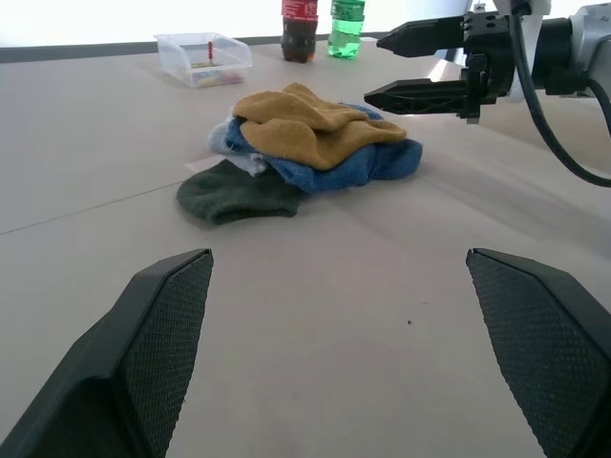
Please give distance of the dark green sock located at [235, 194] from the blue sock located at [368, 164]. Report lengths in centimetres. 12.4 cm
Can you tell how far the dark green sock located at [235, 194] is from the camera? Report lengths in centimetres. 30.5 cm
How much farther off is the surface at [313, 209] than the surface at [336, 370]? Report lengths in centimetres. 12.3 cm
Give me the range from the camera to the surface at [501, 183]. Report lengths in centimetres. 37.6 cm
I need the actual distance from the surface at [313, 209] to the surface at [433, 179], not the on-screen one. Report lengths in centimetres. 13.6 cm
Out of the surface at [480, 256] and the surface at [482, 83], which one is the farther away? The surface at [482, 83]
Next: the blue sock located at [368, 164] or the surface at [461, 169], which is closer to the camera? The blue sock located at [368, 164]
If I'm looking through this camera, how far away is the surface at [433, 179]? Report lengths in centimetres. 37.4 cm
